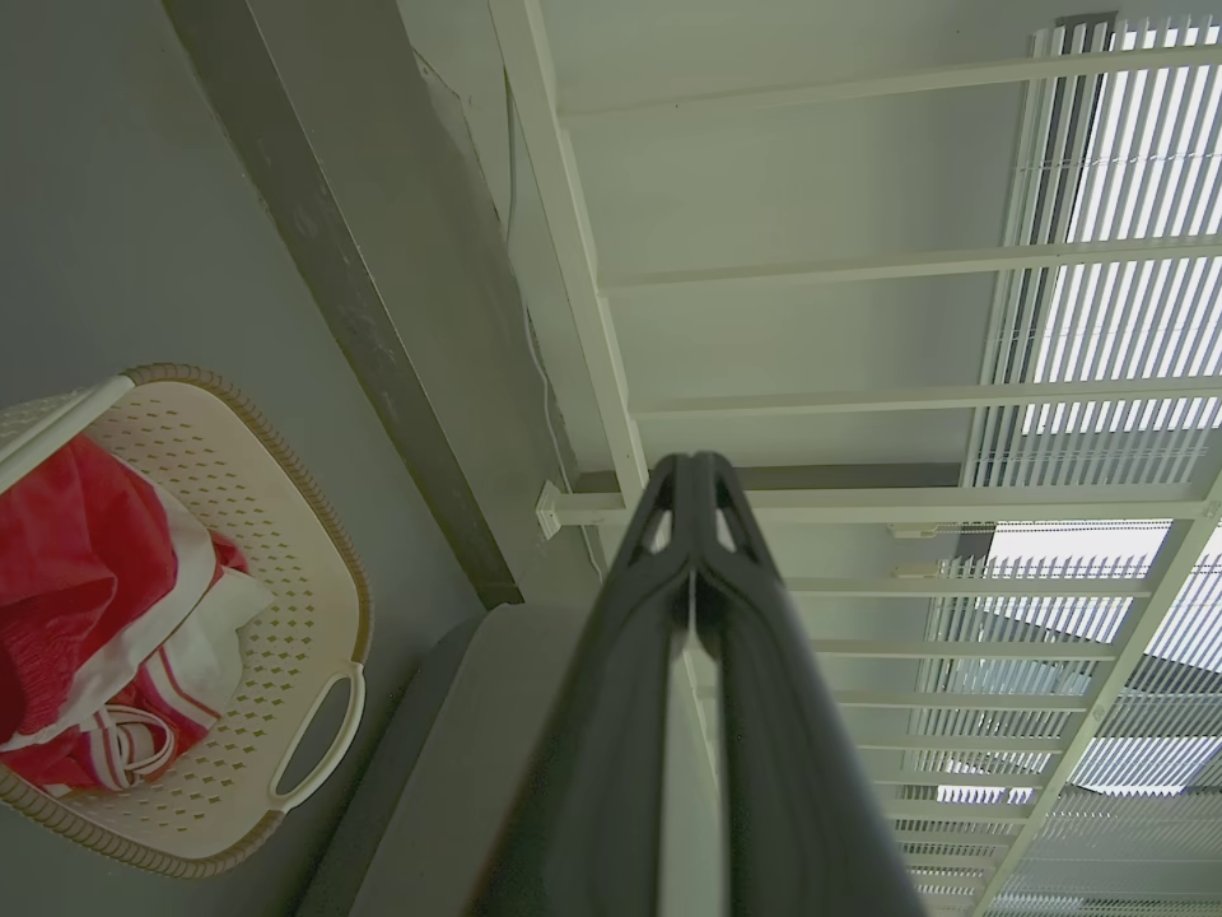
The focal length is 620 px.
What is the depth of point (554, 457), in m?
1.101
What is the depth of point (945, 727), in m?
1.309
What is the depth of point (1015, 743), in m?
1.191
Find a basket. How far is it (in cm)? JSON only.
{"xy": [276, 535], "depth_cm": 48.6}
